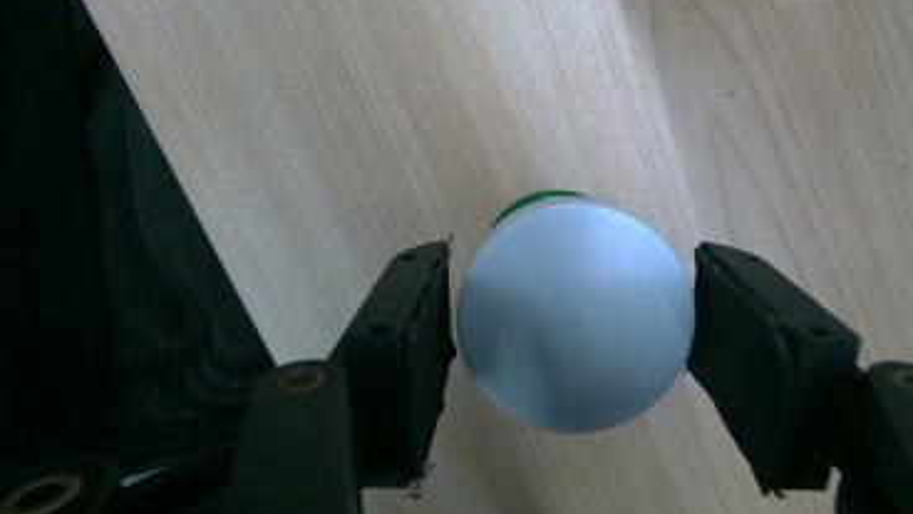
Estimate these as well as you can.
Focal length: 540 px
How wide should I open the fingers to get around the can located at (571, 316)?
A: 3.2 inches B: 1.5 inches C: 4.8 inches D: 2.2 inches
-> B
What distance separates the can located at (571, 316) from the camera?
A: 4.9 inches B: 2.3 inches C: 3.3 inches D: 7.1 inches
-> C
